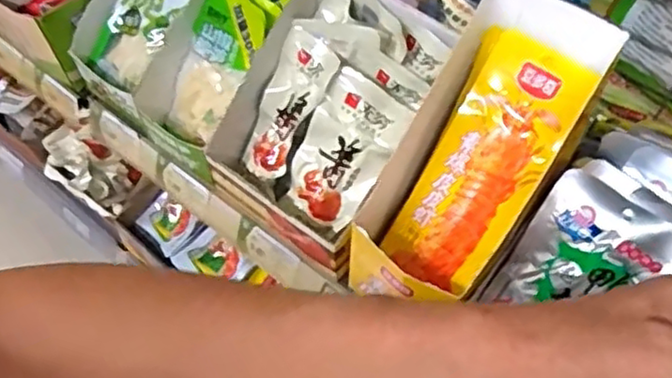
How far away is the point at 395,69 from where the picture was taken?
55.8 centimetres

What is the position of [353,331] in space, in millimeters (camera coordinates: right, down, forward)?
(8, 66, 316)

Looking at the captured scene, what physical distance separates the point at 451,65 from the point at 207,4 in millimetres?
254

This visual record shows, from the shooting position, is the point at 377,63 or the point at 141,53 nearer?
the point at 377,63

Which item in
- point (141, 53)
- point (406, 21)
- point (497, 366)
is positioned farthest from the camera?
point (141, 53)

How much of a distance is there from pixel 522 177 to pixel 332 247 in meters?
0.153

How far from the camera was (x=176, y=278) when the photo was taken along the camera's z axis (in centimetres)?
33.2

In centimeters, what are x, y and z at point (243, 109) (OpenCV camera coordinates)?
(-7.8, -6.8, 58.0)

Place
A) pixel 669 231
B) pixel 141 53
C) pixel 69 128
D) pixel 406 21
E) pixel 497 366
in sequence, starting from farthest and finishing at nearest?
pixel 69 128 → pixel 141 53 → pixel 406 21 → pixel 669 231 → pixel 497 366

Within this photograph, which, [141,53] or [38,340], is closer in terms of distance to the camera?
[38,340]

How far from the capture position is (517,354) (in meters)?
0.298

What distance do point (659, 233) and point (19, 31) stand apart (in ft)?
1.959

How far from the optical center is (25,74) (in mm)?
750

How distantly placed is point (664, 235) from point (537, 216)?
0.258ft

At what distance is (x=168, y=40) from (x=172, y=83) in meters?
0.039

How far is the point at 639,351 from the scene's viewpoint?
28.2 cm

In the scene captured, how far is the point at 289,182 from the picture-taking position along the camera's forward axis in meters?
0.584

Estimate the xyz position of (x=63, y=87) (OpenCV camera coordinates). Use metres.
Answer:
(-0.285, -0.106, 0.712)

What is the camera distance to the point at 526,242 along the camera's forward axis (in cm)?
47.1

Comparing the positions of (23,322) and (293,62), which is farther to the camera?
(293,62)

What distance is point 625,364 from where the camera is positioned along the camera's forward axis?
0.931 ft

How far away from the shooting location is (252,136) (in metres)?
0.609

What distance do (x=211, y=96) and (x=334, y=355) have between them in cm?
36.6
